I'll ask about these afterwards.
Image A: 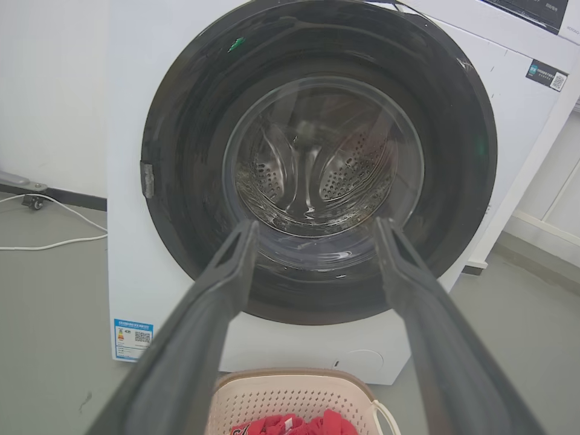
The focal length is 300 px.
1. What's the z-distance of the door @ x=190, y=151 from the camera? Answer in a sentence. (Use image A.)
Its depth is about 16.0 inches.
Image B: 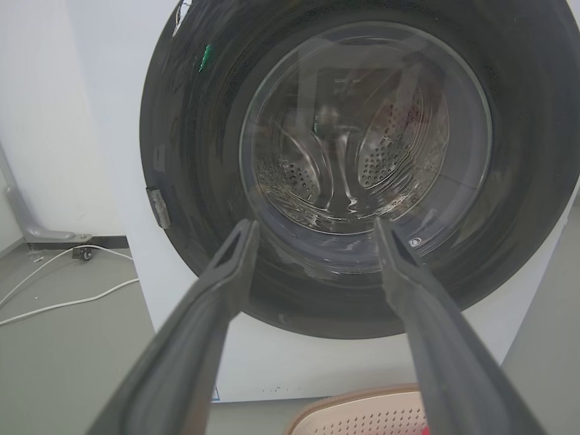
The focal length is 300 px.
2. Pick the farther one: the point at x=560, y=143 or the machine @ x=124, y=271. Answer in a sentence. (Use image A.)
The point at x=560, y=143 is the farther one.
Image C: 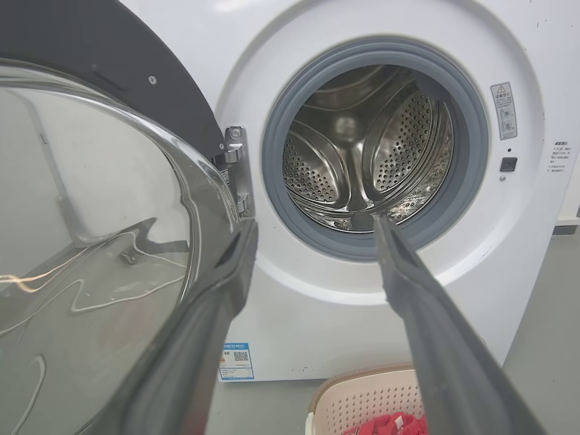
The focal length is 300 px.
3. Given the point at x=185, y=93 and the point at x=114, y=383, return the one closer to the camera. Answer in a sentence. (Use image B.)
That's the point at x=185, y=93.
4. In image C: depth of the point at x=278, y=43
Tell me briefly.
About 15.0 inches.
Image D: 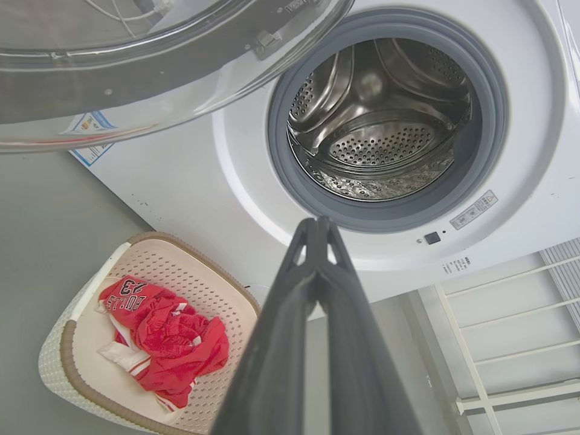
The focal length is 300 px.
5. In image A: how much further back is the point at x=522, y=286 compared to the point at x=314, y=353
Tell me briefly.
Around 27.2 inches, I think.
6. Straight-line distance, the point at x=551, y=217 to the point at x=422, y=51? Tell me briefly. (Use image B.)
approx 10.2 inches
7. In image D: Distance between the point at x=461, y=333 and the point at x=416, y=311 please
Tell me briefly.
About 12.8 inches.
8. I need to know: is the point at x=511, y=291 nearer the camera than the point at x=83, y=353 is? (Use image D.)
No
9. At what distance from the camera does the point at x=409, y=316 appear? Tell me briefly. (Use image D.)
Roughly 71.2 inches from the viewpoint.
